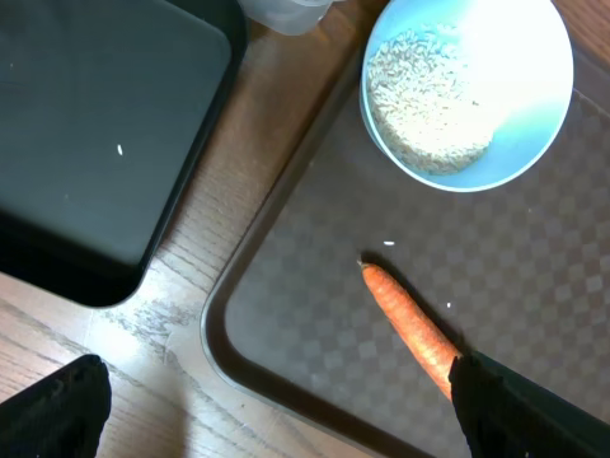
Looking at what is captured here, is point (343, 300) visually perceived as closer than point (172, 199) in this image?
No

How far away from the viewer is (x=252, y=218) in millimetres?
270

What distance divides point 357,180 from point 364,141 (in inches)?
0.98

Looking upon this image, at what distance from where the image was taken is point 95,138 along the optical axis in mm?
247

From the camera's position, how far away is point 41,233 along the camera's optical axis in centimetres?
24.9

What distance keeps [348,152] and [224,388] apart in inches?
7.18

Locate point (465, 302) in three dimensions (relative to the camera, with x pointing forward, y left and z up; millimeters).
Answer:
(298, -113, -52)

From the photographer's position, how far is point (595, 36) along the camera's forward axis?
28.6 centimetres

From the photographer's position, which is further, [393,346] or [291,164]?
[393,346]

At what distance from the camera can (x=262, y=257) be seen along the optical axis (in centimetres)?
27.2

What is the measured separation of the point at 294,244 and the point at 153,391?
0.460ft

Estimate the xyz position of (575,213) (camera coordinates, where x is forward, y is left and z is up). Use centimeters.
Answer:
(30.1, -19.0, 1.1)

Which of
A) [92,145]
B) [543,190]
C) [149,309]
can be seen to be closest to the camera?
[92,145]

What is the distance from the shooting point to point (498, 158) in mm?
259

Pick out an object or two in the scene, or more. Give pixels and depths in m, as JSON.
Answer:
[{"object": "black tray", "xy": [19, 127], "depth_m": 0.239}, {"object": "rice", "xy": [426, 108], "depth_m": 0.258}, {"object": "pale-blue bowl", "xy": [465, 88], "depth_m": 0.265}, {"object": "carrot", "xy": [408, 323], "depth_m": 0.273}, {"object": "brown serving tray", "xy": [287, 255], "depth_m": 0.274}]

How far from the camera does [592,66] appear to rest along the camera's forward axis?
282 millimetres

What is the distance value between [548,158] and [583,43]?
7.7 cm

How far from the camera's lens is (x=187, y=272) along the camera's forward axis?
0.27 meters
